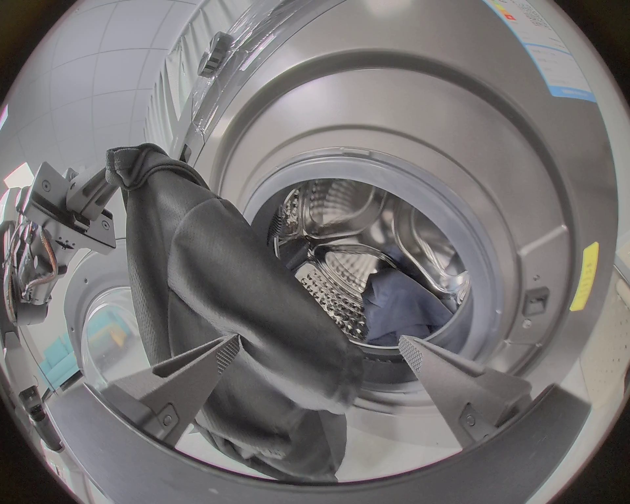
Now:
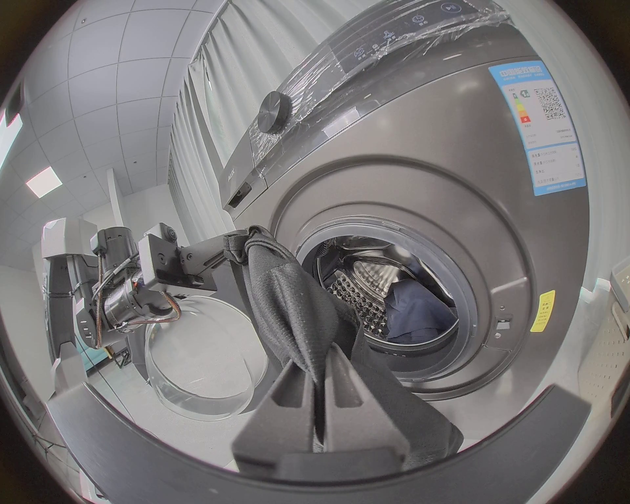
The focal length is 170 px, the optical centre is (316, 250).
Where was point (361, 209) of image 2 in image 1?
[312, 141]
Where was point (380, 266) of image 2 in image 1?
[356, 256]
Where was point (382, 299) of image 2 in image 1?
[359, 295]
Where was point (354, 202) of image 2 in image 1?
[303, 132]
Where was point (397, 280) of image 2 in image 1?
[375, 271]
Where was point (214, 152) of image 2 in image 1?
hidden
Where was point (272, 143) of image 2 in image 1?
[209, 85]
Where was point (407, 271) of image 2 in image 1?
[387, 259]
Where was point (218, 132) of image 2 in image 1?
hidden
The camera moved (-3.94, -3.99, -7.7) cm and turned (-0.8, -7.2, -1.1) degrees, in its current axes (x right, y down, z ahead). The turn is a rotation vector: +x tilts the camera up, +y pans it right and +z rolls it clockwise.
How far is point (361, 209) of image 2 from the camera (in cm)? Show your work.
Match in image 1: (312, 141)
Lens distortion: too large to triangulate
Depth by eye ≈ 19.7 cm
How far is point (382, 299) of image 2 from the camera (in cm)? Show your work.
Match in image 1: (359, 295)
Lens distortion: small
With the camera's turn undone = (359, 295) rotated by (0.8, 7.2, 1.1) degrees = (381, 295)
Parallax in y = 295 - 299 = -4 px, too small to triangulate
Depth by eye ≈ 53.8 cm
